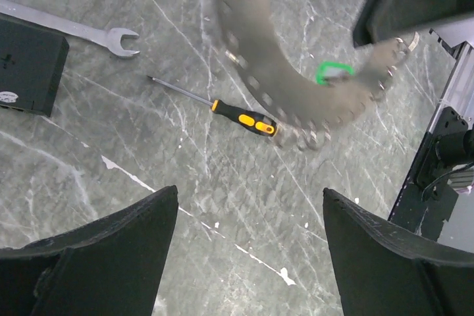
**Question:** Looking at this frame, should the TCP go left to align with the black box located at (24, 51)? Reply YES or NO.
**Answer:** YES.

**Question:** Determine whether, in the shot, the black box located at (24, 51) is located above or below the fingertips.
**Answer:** Above.

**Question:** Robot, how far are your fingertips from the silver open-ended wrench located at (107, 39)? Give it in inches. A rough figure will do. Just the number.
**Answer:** 14

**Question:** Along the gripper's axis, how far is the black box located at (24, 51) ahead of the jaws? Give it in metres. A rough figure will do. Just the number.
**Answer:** 0.22

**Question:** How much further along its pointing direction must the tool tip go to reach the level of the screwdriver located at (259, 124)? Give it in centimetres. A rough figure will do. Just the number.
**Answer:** 22

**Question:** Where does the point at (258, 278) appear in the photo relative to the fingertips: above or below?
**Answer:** Below.

